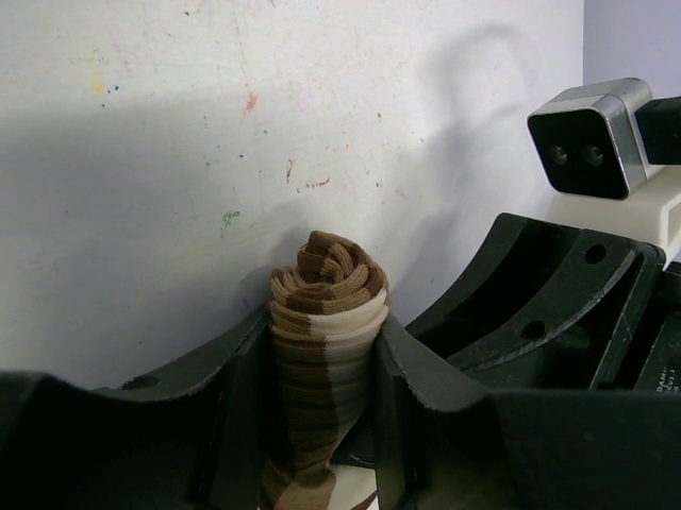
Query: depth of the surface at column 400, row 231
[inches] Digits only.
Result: 8.4
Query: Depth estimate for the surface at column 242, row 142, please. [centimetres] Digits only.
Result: 13.6
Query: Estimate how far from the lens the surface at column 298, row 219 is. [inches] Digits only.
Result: 6.2
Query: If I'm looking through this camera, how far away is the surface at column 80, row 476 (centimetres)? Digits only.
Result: 4.1
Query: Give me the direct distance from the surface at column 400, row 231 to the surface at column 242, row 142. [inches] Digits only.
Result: 4.0
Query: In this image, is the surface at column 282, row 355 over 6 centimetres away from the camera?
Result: yes
